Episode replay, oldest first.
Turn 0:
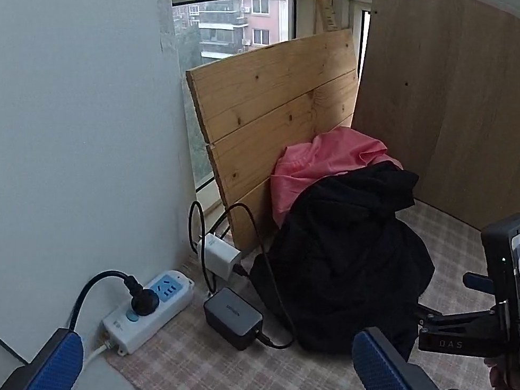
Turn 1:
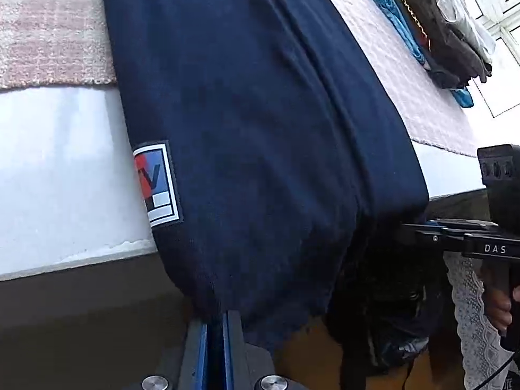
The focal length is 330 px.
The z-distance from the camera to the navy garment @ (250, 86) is 16.1 cm.
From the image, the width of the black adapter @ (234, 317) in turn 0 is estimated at 4.9 cm.
